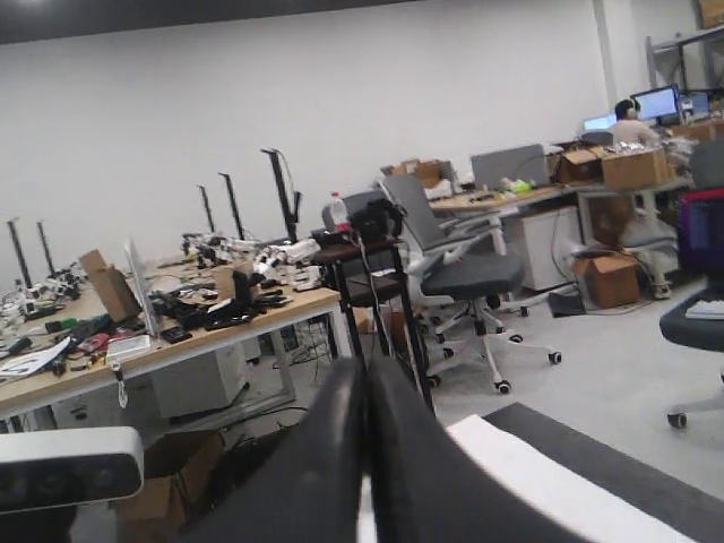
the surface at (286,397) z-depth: 2.92 m
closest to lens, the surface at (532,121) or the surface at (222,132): The surface at (222,132)
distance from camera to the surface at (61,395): 1.59 m
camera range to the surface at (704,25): 5.34 m
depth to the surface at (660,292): 3.09 m
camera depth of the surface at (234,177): 4.37 m
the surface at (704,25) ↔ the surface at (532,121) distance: 1.97 m
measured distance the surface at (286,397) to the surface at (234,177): 2.07 m
